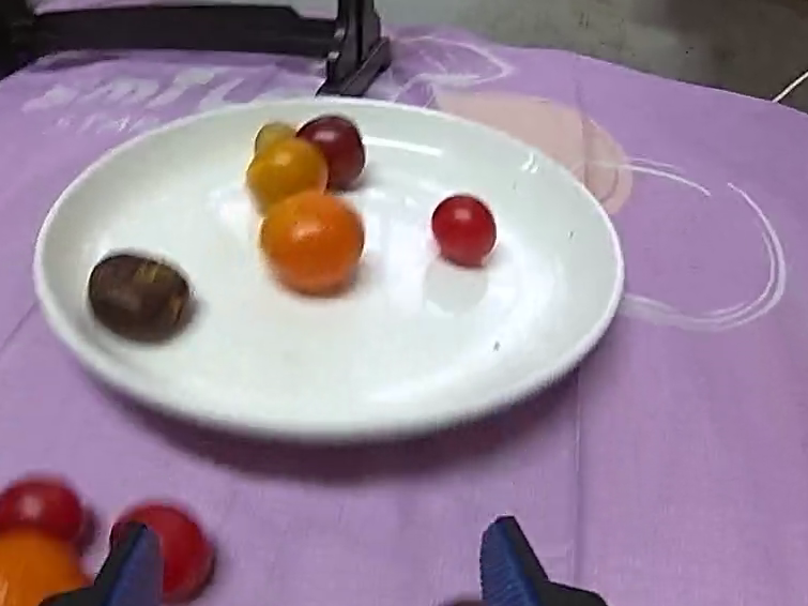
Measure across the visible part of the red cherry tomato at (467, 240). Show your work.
Real size: about 3.3 cm
Edges: (453, 195), (476, 266)
Size in the image = sqrt((476 - 453)^2 + (266 - 195)^2) = 75 px
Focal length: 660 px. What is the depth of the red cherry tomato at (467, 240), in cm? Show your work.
Distance from the camera = focal length * real size / size in the image = 660 * 3.3 / 75 = 29.0 cm
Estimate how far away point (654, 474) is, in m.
0.211
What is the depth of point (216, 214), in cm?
32.8
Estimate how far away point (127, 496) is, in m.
0.212
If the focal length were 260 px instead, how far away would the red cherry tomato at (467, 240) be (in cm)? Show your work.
Distance from the camera = focal length * real size / size in the image = 260 * 3.3 / 75 = 11.4 cm
